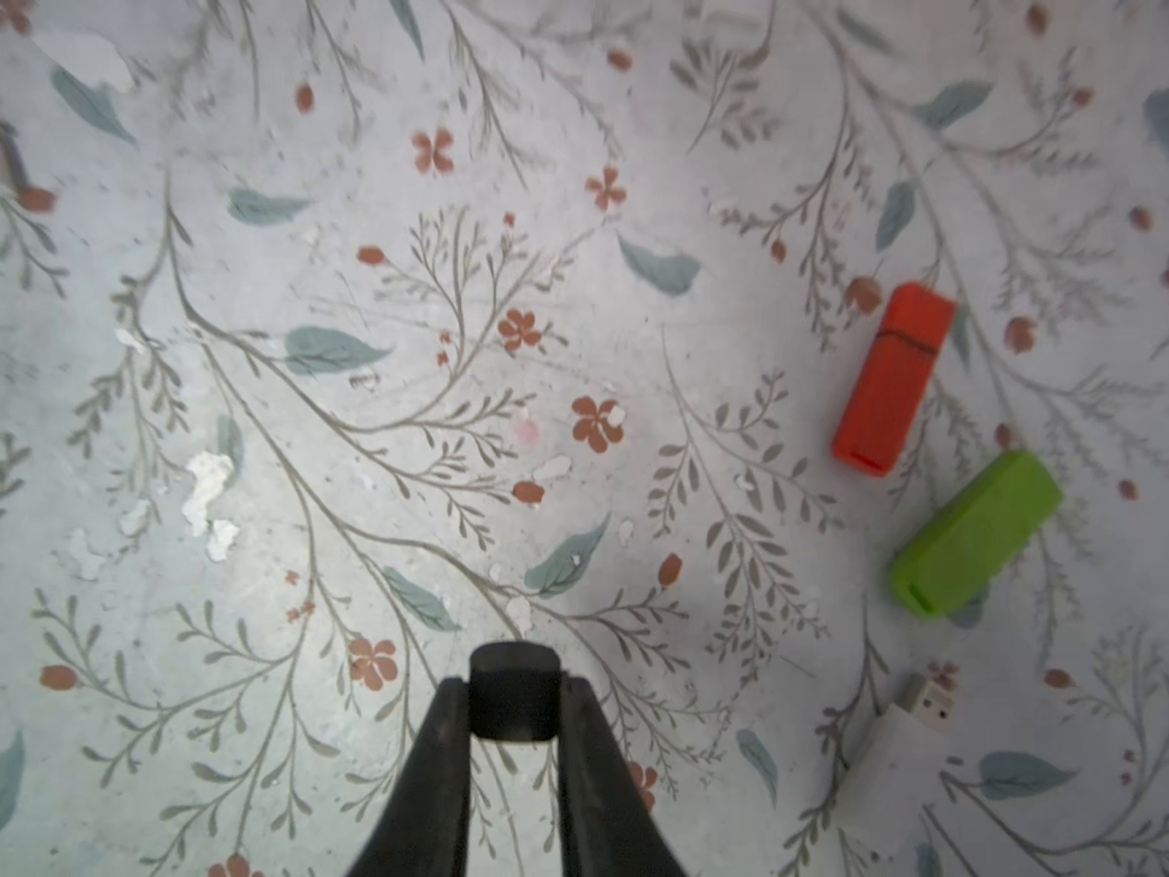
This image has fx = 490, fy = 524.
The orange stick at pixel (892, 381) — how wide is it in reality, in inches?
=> About 0.8 inches.
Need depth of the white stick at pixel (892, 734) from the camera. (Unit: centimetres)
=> About 14.7 centimetres.
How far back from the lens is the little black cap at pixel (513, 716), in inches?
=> About 3.6 inches.
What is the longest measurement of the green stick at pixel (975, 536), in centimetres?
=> About 6.0 centimetres.
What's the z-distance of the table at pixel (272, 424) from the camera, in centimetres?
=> About 14.9 centimetres.
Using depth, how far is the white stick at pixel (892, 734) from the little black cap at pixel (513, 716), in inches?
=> About 5.2 inches.
